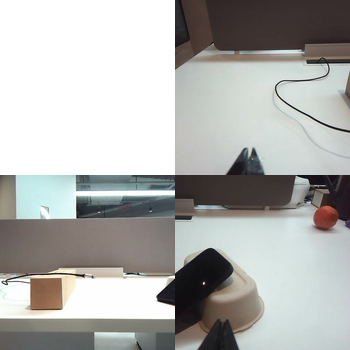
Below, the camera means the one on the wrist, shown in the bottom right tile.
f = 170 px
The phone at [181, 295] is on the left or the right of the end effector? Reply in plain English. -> Compared with the jaws, the phone at [181, 295] is off to the left.
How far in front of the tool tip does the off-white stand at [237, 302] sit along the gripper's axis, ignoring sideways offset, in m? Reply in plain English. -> The forward distance from the fingertips along the tool axis to the off-white stand at [237, 302] is 0.112 m.
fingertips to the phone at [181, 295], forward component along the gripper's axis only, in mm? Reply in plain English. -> Projected onto the approach axis, the distance from the fingertips to the phone at [181, 295] comes to 118 mm.
